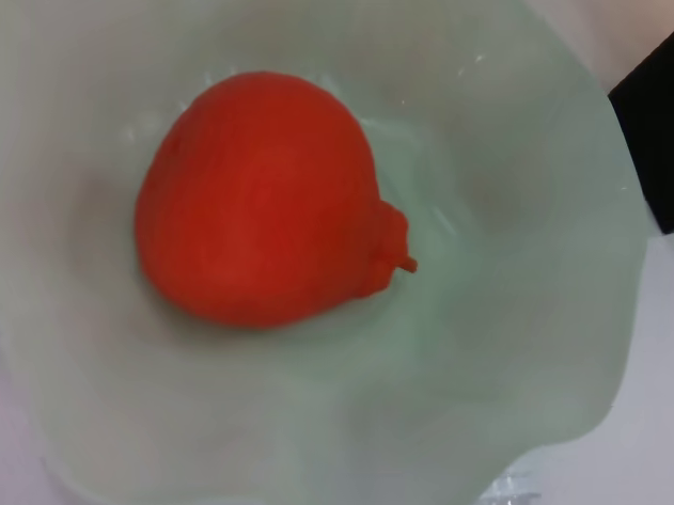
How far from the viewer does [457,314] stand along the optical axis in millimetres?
248

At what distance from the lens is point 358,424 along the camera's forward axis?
0.727ft

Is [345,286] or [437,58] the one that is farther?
[437,58]

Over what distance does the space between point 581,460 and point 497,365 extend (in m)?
0.05

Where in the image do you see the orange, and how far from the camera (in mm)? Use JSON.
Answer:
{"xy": [263, 215], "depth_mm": 181}

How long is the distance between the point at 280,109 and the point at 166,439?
108 mm

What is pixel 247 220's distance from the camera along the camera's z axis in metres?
0.18

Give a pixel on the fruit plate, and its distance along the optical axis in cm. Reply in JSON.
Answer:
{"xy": [529, 349], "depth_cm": 23.4}

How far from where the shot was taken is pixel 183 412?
0.688ft

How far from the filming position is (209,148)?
187 millimetres

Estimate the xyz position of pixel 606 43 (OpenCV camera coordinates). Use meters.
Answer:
(0.135, -0.105, 0.331)

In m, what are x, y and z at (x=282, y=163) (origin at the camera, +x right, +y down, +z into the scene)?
(-0.015, -0.025, 0.184)

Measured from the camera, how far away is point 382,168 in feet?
0.88

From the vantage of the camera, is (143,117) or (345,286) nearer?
(345,286)

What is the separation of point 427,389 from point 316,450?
46 millimetres

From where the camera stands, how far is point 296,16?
270 mm

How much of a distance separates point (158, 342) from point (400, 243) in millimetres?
87

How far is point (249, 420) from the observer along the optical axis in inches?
8.42

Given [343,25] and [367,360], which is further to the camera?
[343,25]
